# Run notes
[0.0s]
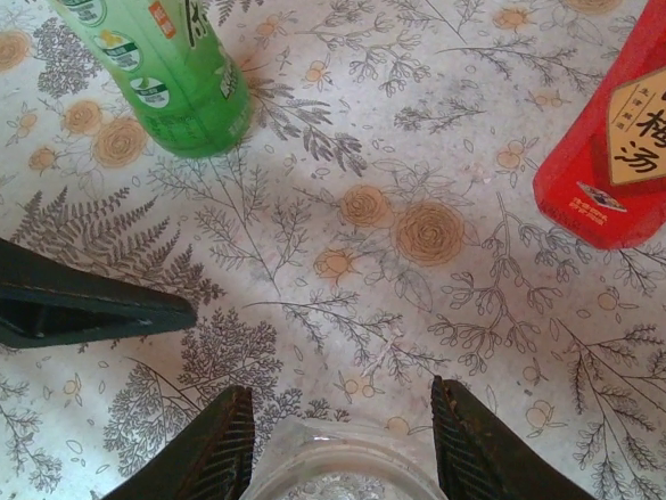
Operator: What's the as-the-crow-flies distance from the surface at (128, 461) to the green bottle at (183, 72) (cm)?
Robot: They're about 20.2 cm apart.
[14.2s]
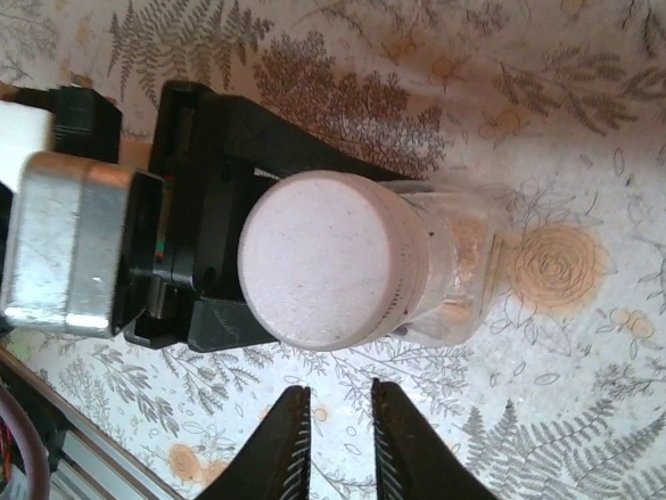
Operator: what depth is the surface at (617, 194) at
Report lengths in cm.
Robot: The depth is 20.9 cm.
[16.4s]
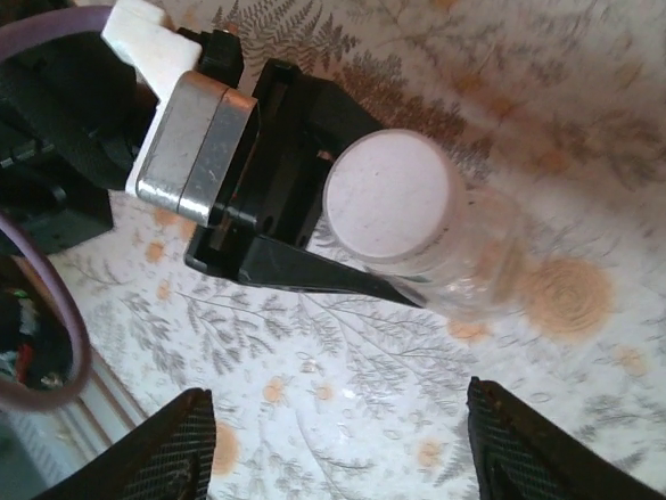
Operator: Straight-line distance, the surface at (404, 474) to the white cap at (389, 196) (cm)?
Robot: Approximately 21.2 cm.
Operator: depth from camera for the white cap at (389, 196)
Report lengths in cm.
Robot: It's about 12.2 cm away.
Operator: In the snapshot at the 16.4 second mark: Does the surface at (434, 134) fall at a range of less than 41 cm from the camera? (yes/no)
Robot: Yes.
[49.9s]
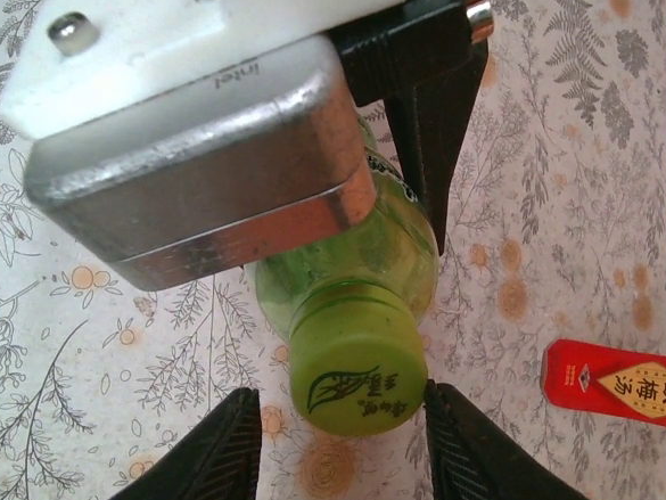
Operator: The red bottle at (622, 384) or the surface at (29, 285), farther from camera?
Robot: The red bottle at (622, 384), it's more distant.
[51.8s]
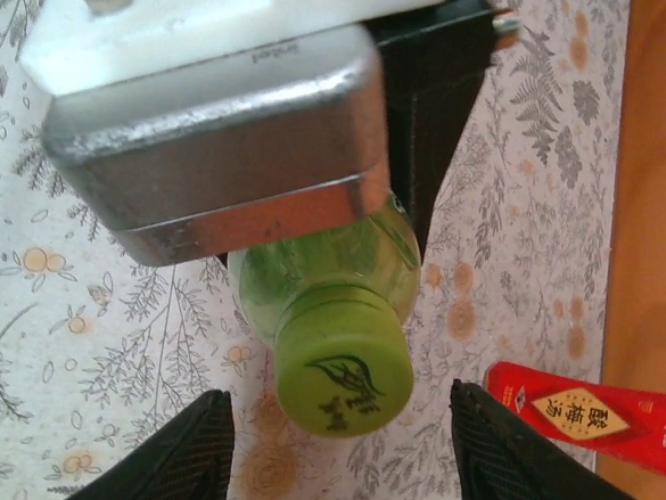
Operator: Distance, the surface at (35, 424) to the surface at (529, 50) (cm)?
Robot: ~56.4 cm
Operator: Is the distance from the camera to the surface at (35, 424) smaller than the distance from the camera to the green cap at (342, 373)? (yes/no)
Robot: No.
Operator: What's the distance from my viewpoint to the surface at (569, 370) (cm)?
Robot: Close to 51.5 cm.
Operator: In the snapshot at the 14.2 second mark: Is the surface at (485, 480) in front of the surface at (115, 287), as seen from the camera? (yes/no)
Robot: No.
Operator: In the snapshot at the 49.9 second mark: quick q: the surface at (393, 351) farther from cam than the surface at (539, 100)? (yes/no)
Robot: No.
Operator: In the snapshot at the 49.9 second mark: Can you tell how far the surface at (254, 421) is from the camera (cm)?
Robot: Somewhere near 9.4 cm.
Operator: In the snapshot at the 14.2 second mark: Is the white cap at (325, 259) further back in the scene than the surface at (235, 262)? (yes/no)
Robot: No.
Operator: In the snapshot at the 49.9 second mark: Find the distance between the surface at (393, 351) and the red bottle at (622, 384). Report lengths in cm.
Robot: Around 34.0 cm, point to point.
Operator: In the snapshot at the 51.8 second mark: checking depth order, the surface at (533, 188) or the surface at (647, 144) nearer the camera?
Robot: The surface at (533, 188) is the nearer one.
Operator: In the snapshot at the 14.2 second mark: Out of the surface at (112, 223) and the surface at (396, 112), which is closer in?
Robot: Should be the surface at (112, 223).
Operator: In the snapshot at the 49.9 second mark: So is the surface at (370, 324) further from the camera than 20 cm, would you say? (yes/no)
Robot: No.
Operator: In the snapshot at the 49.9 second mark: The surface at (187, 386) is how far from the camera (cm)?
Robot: Depth: 27.1 cm.
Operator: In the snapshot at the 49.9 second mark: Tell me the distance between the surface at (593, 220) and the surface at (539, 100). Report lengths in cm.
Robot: Roughly 13.7 cm in a straight line.
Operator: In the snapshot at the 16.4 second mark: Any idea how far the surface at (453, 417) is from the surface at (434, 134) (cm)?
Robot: About 17.7 cm.
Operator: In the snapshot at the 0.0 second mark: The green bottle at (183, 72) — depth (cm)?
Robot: It's 22.4 cm away.
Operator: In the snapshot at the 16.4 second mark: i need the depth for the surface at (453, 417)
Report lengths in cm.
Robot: That's 26.0 cm.
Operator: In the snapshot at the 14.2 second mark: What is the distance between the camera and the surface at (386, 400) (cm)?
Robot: 8.1 cm or so.
